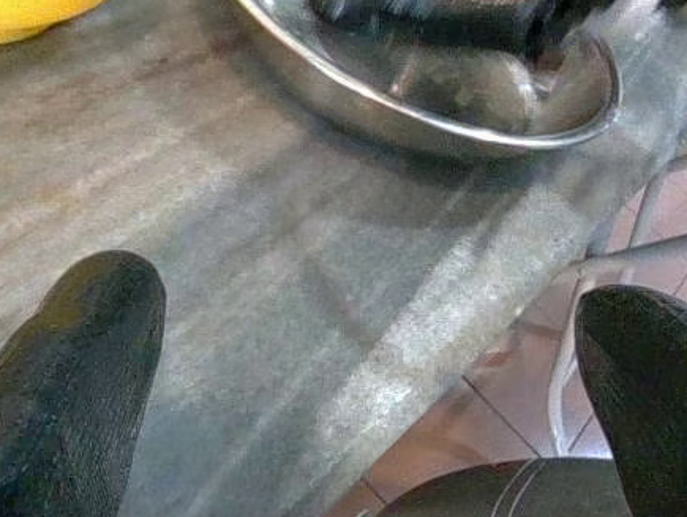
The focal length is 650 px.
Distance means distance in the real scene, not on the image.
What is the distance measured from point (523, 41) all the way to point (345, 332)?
4.92 inches

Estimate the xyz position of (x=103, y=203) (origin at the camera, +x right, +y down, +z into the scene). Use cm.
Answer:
(-5.8, -1.3, 15.3)

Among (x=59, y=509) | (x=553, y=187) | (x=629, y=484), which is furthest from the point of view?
(x=553, y=187)

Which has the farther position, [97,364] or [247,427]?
[247,427]

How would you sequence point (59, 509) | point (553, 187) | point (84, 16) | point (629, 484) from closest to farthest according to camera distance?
point (59, 509)
point (629, 484)
point (84, 16)
point (553, 187)

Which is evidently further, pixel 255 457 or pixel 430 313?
pixel 430 313

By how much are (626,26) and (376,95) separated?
93 mm

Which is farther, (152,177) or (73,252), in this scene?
(152,177)

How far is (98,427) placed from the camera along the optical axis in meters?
0.07

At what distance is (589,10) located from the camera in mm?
204

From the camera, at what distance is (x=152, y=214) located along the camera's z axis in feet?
0.51

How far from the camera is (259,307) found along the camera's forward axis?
0.15m

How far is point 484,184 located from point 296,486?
0.12 meters

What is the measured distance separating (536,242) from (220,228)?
10.4cm

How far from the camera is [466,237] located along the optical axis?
196mm

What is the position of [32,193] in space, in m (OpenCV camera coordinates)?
(-0.073, -0.015, 0.147)

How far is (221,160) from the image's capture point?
0.576ft

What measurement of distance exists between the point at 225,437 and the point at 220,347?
2.1 centimetres

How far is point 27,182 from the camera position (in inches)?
5.83

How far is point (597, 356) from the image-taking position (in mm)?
96

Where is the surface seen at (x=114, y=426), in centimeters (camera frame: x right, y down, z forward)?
(-2.8, 2.0, 7.7)

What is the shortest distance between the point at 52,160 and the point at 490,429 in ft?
3.27

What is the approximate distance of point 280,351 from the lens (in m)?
0.15
